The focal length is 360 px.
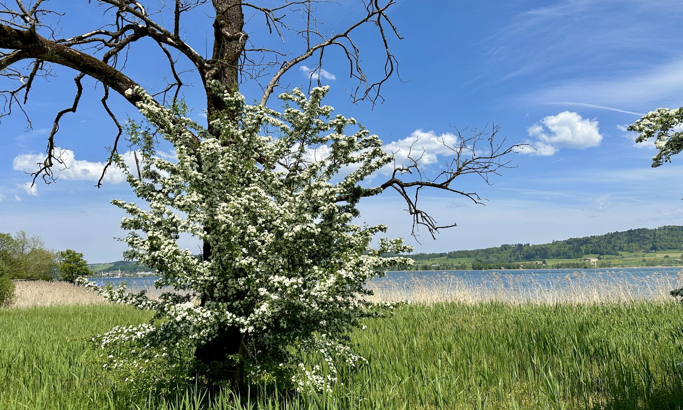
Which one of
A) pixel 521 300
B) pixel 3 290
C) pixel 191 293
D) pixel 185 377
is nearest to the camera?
pixel 185 377

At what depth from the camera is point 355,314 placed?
4.27 meters

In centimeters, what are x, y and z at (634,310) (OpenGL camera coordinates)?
(779, -281, -968)

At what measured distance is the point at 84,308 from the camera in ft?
48.3

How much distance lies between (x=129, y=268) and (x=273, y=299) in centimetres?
564

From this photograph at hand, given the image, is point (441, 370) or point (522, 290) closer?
point (441, 370)

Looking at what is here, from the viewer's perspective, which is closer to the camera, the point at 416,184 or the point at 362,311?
the point at 362,311

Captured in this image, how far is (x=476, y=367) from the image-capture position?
5352 mm

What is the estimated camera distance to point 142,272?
4.04 m

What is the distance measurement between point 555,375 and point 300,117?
16.7ft

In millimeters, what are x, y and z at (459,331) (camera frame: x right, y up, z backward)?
(2487, -2673, -7684)

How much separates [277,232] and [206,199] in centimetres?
85

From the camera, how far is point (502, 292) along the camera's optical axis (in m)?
13.7

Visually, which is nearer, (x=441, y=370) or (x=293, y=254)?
(x=293, y=254)

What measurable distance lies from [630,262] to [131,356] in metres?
97.7

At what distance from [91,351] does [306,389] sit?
202 inches

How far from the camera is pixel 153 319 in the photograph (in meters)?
4.13

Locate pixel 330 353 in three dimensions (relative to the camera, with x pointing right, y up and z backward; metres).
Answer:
(-0.12, -1.73, -4.22)

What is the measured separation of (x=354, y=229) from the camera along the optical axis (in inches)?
185

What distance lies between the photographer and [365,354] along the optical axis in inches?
247

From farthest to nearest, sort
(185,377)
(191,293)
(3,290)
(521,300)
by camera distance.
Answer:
(3,290) > (521,300) > (191,293) > (185,377)

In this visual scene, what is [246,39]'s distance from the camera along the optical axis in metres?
6.22

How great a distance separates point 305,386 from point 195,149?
125 inches
